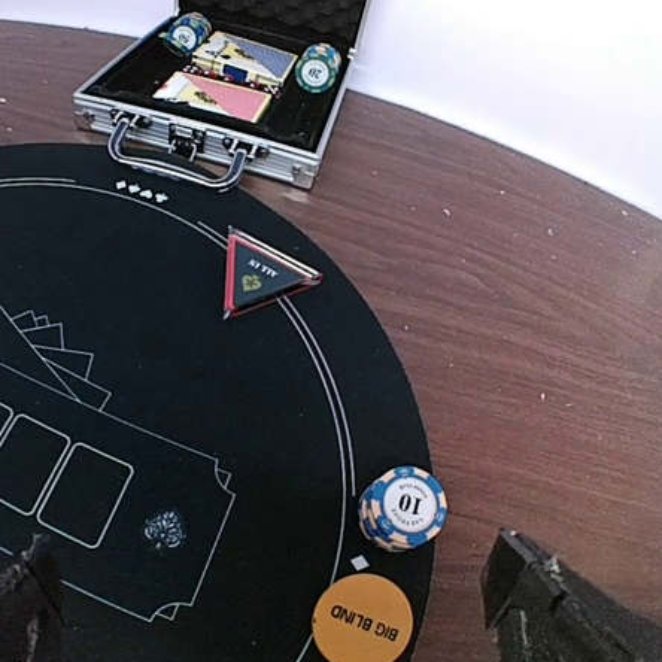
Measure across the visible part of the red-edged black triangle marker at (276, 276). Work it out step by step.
Actual span ≈ 5.9 cm
Edges: (227, 273), (321, 279)
Span in the image = √((321 - 227)² + (279 - 273)²) = 94 px
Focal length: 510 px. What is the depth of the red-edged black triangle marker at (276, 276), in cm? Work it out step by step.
Distance from the camera = focal length × actual span / span in the image = 510 × 5.9 / 94 = 32.0 cm
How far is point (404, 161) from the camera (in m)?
0.433
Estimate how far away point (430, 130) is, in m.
0.478
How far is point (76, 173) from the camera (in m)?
0.350
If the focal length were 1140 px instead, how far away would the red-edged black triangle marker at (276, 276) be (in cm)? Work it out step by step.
Distance from the camera = focal length × actual span / span in the image = 1140 × 5.9 / 94 = 71.6 cm
